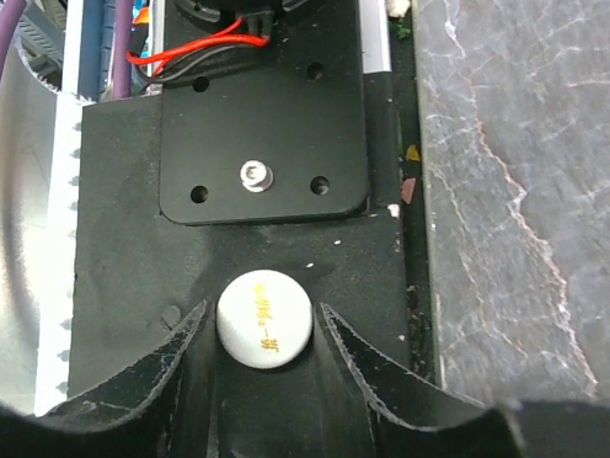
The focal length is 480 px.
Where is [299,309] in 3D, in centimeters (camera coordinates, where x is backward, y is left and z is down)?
(-14.5, 0.2, 2.4)

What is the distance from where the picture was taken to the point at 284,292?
5.71 inches

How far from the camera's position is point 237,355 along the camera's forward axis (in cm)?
14.3

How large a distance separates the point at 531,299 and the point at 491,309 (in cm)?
1.2

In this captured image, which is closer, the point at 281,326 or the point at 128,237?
the point at 281,326

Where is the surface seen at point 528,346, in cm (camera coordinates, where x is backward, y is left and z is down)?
(-14.6, -6.6, 3.5)

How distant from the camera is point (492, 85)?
0.17m

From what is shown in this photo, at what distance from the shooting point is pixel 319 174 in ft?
0.51

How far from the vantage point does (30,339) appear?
0.16 m

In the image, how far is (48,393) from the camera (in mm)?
157

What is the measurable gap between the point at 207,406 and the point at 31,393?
79mm

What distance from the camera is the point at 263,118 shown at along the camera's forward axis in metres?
0.16

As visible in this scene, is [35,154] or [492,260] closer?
[492,260]

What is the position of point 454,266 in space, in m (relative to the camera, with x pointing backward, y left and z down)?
(-0.154, -0.047, 0.012)

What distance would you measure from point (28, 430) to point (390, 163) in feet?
0.46

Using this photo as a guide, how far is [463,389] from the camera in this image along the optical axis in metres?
0.14

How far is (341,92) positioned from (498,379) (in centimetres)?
10.2

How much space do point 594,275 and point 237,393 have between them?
114 millimetres

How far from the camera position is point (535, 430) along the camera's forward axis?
1.34 inches

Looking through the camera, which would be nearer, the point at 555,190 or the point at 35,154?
the point at 555,190

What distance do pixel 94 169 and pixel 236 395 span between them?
0.10 meters
